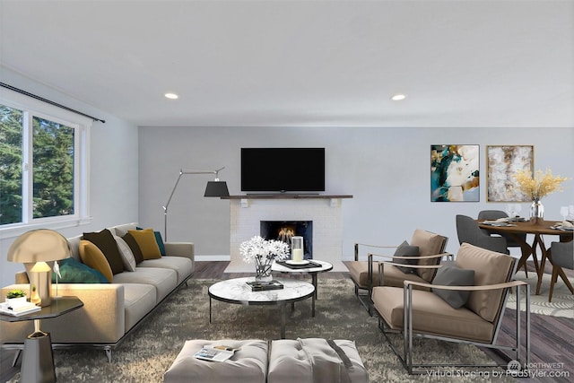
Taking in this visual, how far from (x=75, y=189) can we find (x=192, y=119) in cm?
202

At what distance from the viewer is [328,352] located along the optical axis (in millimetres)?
2029

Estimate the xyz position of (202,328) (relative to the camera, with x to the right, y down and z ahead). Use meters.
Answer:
(-0.76, 1.23, 3.23)

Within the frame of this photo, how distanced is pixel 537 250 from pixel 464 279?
5.12m

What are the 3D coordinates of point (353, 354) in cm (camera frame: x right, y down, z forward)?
(38, 92, 203)

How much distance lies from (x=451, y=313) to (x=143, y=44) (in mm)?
3058

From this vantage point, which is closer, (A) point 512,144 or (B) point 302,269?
(B) point 302,269

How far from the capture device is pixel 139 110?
5.23 m

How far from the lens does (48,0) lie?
2.22 m

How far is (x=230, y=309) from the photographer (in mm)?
3744

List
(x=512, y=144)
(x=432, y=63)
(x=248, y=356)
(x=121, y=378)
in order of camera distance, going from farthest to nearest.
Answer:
(x=512, y=144), (x=432, y=63), (x=121, y=378), (x=248, y=356)

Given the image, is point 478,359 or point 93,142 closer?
point 478,359

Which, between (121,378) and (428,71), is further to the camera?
(428,71)

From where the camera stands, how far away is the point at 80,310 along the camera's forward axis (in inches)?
101

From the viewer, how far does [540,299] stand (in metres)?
4.16

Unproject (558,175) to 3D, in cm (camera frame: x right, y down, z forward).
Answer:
(493, -29, 655)

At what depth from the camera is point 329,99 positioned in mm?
4527

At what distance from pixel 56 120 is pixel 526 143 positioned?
7.52 m

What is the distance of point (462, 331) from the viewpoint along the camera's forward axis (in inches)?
96.8

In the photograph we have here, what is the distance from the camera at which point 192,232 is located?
648 cm

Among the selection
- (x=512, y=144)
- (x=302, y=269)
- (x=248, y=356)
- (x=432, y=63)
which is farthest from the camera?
(x=512, y=144)

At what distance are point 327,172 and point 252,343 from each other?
15.1 ft

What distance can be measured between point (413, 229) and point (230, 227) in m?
3.30
